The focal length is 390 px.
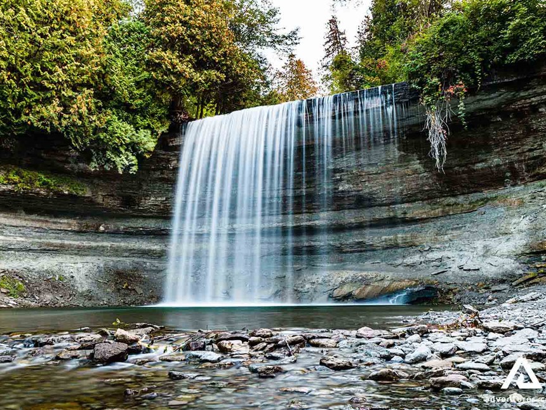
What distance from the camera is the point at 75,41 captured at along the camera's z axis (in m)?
13.7

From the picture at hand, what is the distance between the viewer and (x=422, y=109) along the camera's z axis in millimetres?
13861

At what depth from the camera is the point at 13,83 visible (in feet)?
40.0

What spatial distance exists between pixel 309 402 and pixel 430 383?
3.45 ft

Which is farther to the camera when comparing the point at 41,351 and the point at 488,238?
the point at 488,238

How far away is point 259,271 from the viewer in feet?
52.2

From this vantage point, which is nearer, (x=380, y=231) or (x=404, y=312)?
(x=404, y=312)

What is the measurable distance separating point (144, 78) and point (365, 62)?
447 inches

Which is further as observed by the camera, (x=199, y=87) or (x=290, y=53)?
(x=290, y=53)

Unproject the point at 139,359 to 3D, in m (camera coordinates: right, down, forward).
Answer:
(-1.47, 1.70, 4.29)

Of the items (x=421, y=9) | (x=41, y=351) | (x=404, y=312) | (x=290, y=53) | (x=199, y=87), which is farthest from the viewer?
(x=290, y=53)

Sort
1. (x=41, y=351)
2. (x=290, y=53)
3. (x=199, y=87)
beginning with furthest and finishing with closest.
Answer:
(x=290, y=53)
(x=199, y=87)
(x=41, y=351)

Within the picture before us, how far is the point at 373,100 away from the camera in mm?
14367

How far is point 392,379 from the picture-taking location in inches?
130

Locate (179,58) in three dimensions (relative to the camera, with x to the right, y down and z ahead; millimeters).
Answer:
(-4222, -6655, 17684)

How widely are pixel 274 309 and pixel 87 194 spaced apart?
28.8 ft

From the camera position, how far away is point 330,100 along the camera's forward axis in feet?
48.7

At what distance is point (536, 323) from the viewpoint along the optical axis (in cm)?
561

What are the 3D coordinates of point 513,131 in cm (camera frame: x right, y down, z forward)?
(776, -238, 1277)

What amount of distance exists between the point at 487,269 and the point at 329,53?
775 inches

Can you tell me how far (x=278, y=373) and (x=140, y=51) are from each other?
1710 cm

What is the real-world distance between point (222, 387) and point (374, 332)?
2.82m

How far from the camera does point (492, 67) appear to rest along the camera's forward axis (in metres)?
12.7
